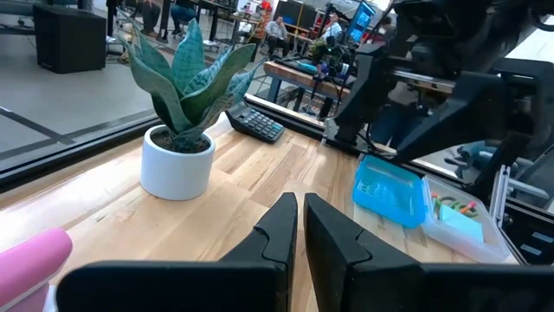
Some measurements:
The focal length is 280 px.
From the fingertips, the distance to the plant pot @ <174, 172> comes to 30 cm.
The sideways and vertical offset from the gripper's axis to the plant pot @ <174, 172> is 15 cm left and 9 cm down.
